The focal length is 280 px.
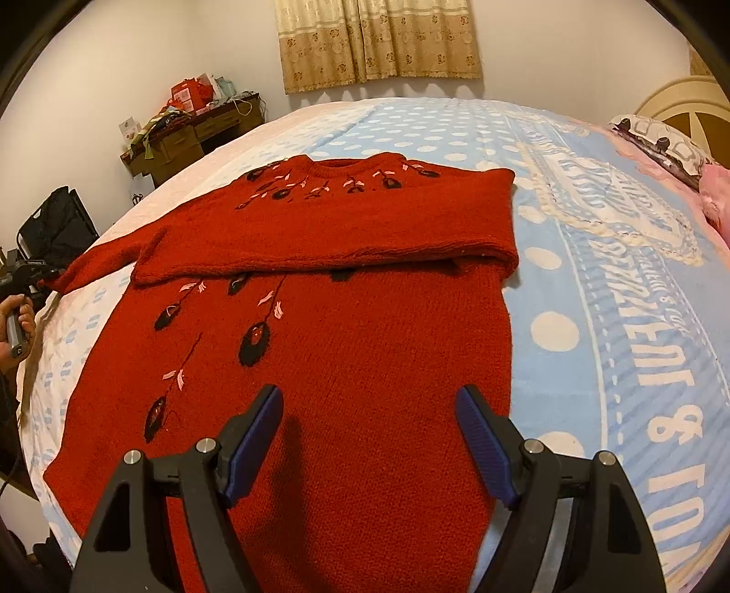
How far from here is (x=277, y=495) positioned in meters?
0.101

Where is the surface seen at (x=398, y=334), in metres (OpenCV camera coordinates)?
(0.016, 0.011, 0.148)

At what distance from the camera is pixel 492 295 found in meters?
0.153

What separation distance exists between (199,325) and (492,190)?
0.889 ft

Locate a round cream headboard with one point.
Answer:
(675, 101)

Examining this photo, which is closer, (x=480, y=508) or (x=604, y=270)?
(x=480, y=508)

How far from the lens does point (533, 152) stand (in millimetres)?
348

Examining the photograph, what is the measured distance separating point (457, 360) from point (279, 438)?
94 millimetres

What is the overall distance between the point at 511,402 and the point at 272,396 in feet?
0.344

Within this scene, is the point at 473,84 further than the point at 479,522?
Yes

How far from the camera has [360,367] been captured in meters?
0.139

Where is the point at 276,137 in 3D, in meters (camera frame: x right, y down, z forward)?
(-0.249, -0.481, 0.627)

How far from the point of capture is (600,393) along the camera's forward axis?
101 mm

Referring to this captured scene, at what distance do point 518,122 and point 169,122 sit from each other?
1921mm

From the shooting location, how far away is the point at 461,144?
1.227ft

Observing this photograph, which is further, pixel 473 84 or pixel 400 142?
pixel 473 84

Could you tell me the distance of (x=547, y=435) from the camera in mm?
98

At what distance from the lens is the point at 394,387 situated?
12.8cm
